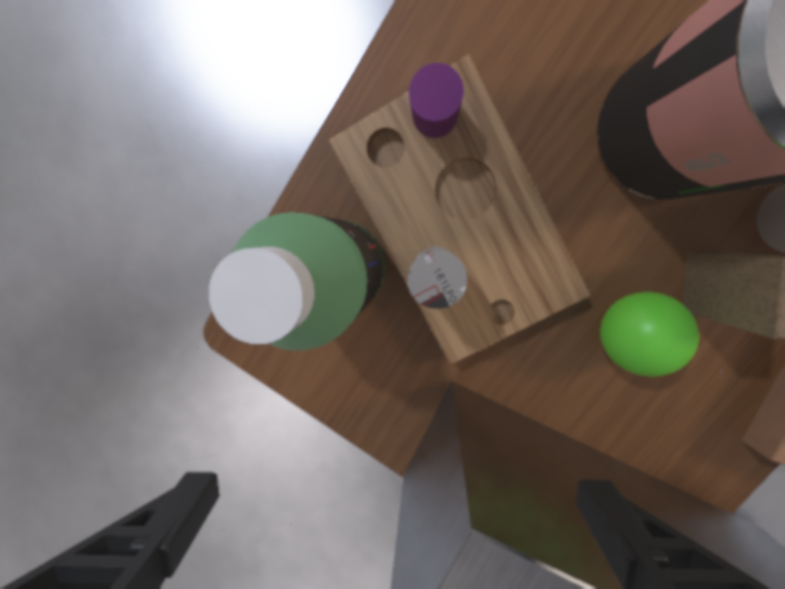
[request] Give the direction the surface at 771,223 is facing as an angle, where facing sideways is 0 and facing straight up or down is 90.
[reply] 12°.
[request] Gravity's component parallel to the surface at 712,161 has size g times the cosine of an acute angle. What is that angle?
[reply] 0°.
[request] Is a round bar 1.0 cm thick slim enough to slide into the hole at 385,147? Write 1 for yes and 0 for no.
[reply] 1
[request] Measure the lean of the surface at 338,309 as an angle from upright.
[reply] 32°.
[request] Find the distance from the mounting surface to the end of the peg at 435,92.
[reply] 3.4 cm.
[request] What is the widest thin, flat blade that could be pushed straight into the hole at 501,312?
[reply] 1.4 cm.
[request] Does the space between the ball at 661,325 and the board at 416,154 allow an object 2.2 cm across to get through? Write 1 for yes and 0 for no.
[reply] 0
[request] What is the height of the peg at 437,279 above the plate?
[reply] 5.5 cm.
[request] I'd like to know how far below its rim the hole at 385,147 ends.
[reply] 1.0 cm.
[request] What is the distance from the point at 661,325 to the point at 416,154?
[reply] 14.5 cm.
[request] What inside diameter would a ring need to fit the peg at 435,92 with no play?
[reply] 2.4 cm.
